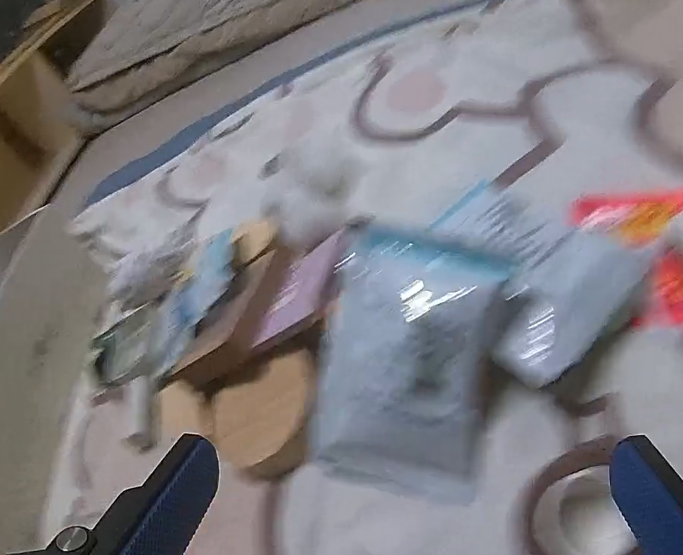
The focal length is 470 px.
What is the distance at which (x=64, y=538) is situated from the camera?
0.067 meters

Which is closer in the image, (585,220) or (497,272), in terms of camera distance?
(497,272)

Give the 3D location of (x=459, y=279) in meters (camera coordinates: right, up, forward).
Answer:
(0.040, -0.001, 0.154)

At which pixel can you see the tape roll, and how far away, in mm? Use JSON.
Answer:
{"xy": [586, 528], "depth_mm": 120}

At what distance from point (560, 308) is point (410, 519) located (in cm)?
9.6

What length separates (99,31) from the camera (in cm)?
112.9

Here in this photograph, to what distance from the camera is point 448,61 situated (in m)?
0.308

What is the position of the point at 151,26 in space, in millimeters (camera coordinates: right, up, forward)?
(-386, 484, 760)

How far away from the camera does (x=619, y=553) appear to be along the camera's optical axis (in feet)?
0.358

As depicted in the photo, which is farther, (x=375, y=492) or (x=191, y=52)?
(x=191, y=52)

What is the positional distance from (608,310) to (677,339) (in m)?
0.030

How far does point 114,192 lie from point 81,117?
19.72 inches

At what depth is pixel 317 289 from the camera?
8.41 inches

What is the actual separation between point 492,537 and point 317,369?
0.107 meters

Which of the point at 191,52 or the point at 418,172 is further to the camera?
the point at 191,52

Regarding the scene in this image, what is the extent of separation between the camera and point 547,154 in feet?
0.735

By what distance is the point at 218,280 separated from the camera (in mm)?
252

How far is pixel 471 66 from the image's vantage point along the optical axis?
29.4cm
